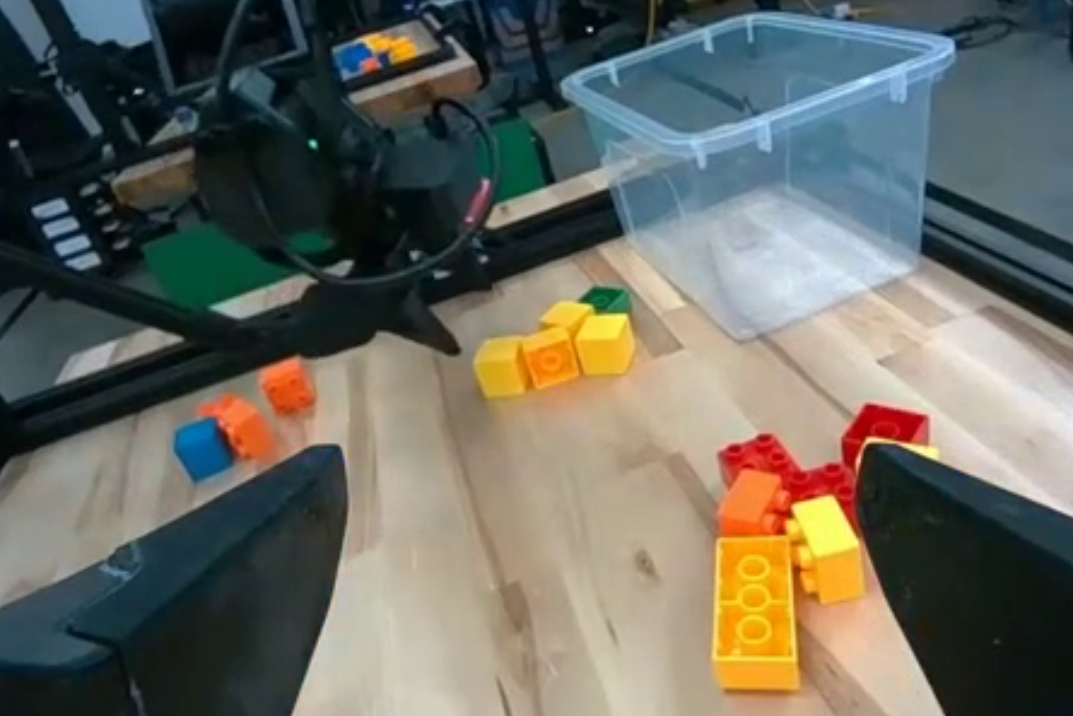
Say someone nudges the yellow block seen at (755,666) straight away from the middle of the picture. Would it slide left or right?
Right
If the orange block seen at (755,502) were pushed to the left in the image, would it end up nearer the photo's centre?
Yes
Panning which way, left or right, would be sensible if you want the yellow block seen at (755,666) centred in the shot?
Right
First claim: the yellow cube seen at (606,341) is closer to the camera than the orange block seen at (755,502). Second claim: the orange block seen at (755,502) is closer to the camera than the yellow cube seen at (606,341). Which should be accepted, the second claim or the first claim?
The second claim
